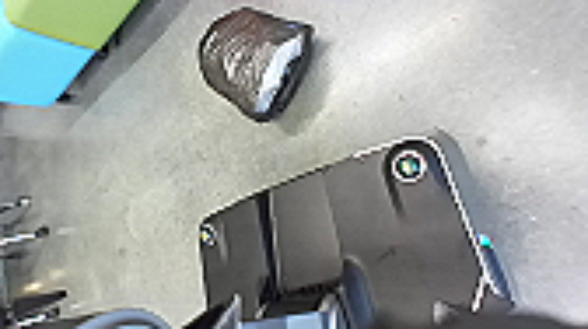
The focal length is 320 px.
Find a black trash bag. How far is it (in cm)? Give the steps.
Pixel: (257, 43)
Edges: (208, 36), (299, 81)
Apparent span = √((299 - 208)² + (81 - 36)²) = 102 px
Real span ≈ 30.5 cm
Depth = focal length · real span / apparent span = 320 · 30.5 / 102 = 95.7 cm
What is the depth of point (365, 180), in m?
0.598
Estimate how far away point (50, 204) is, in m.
1.991
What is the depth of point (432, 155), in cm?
53.3
